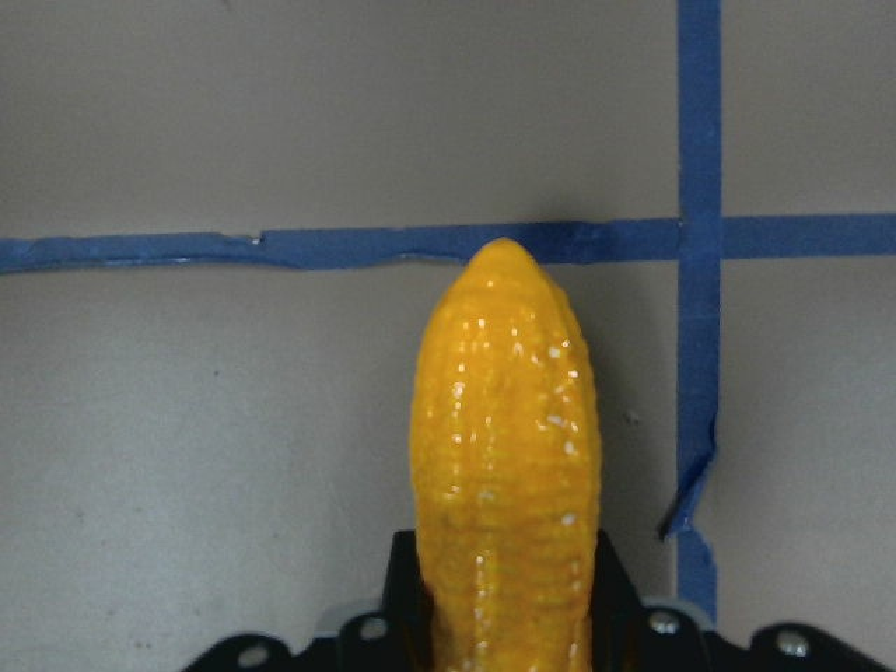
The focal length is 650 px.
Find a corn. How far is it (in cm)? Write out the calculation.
Pixel: (506, 440)
Endpoints: (410, 455), (601, 455)
Apparent size = 601 - 410 = 191 px
Physical size ~ 4.1 cm
Distance = focal length * physical size / apparent size = 650 * 4.1 / 191 = 14.0 cm
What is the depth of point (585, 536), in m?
0.133
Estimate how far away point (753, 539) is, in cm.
17.8
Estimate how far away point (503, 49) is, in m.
0.169
